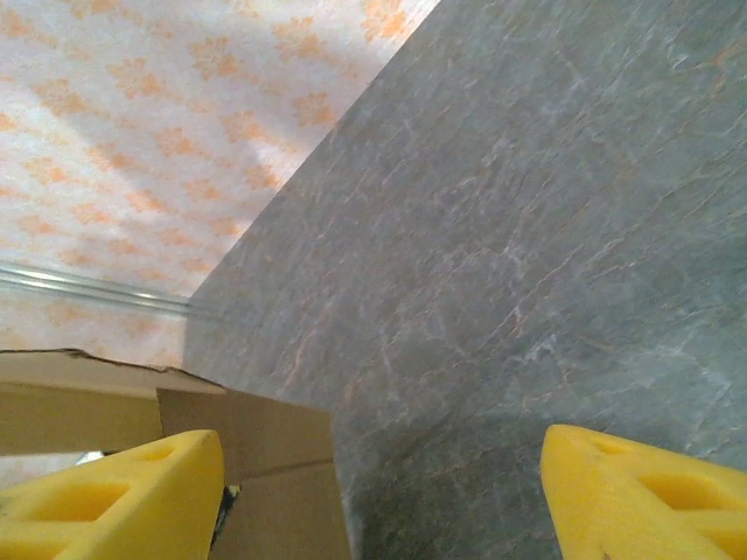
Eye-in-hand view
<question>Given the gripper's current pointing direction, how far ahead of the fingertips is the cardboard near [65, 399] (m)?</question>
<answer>0.046m</answer>
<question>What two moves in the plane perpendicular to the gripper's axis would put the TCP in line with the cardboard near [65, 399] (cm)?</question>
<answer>Left by 10.2cm, down by 2.8cm</answer>
